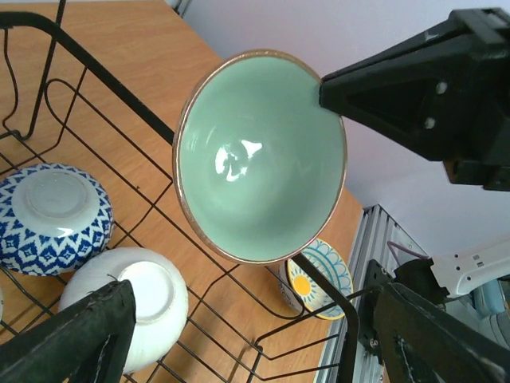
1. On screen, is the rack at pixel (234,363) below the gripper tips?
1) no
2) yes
2
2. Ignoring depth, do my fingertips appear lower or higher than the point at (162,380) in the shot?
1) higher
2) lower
1
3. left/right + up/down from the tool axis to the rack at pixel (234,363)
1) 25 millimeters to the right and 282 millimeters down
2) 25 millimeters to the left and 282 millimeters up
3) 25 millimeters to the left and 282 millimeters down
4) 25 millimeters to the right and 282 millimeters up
3
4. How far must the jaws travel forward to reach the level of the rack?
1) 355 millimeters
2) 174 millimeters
2
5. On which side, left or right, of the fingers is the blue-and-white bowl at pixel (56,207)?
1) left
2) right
1
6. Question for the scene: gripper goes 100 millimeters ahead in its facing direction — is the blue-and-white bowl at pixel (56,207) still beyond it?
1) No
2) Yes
2
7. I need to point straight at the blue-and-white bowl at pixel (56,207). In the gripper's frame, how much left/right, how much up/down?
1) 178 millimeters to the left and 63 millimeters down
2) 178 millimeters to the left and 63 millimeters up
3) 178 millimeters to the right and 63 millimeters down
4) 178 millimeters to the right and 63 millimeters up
1
